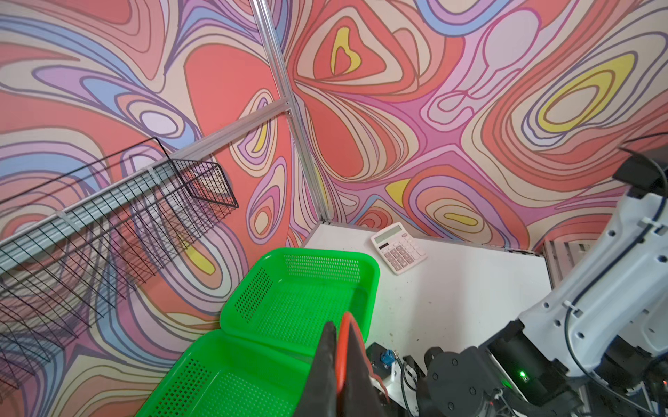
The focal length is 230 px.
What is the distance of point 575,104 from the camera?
471mm

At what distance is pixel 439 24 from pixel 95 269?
806 mm

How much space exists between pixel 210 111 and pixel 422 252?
678 mm

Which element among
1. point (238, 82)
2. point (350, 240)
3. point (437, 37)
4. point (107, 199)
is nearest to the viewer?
point (107, 199)

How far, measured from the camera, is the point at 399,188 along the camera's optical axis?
76.7cm

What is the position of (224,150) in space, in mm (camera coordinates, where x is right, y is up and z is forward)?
(-292, 133, 611)

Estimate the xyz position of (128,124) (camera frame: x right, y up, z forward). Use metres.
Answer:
(-0.396, 0.143, 0.446)

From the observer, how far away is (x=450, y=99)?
0.563 m

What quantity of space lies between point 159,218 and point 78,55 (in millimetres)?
286

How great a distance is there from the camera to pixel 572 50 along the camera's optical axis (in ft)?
1.418

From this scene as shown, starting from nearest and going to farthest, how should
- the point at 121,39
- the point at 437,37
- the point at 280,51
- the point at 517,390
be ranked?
the point at 517,390 → the point at 121,39 → the point at 437,37 → the point at 280,51

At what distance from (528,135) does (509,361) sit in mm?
473

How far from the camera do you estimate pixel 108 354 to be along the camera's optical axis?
0.440m

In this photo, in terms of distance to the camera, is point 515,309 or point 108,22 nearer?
point 108,22

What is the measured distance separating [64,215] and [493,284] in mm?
859

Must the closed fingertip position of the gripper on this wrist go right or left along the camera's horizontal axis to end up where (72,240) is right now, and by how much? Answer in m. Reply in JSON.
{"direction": "left", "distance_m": 0.444}

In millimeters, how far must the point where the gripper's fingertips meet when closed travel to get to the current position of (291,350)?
443

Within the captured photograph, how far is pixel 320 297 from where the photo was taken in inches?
26.37

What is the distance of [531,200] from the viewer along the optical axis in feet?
1.998

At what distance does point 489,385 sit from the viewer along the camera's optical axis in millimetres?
232

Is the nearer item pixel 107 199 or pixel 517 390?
pixel 517 390

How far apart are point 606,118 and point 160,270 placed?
96.7cm

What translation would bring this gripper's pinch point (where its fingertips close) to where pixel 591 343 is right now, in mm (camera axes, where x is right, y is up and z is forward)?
(255, -79, 138)

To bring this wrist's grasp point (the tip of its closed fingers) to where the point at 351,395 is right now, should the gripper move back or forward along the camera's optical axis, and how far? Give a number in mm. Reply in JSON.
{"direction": "back", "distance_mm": 35}

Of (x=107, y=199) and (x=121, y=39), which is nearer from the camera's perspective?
(x=107, y=199)

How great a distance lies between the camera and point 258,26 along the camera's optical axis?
655 mm

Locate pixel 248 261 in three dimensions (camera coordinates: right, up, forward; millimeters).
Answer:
(-263, -161, 705)
